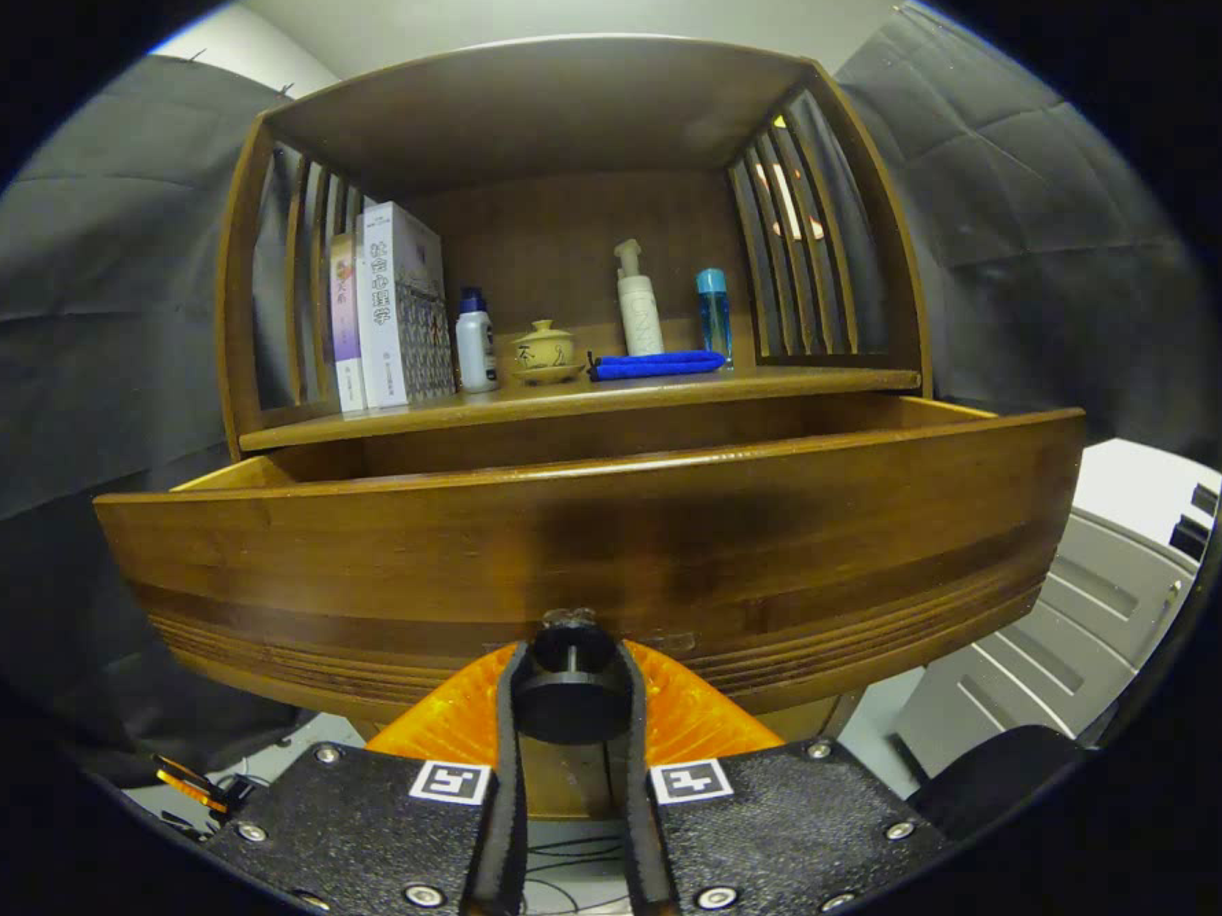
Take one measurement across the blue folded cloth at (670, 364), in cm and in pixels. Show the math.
Actual size ≈ 13.9 cm
Opposite edges: (592, 370), (725, 361)
Size in the image = √((725 - 592)² + (370 - 361)²) = 133 px
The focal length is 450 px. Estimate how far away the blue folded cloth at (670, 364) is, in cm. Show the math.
Depth = focal length · actual size / size in the image = 450 · 13.9 / 133 = 47.0 cm
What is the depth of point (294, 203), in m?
0.332
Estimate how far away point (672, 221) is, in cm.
55.2
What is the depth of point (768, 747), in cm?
6.8
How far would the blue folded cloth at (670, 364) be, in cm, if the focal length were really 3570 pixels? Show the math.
Depth = focal length · actual size / size in the image = 3570 · 13.9 / 133 = 373.1 cm
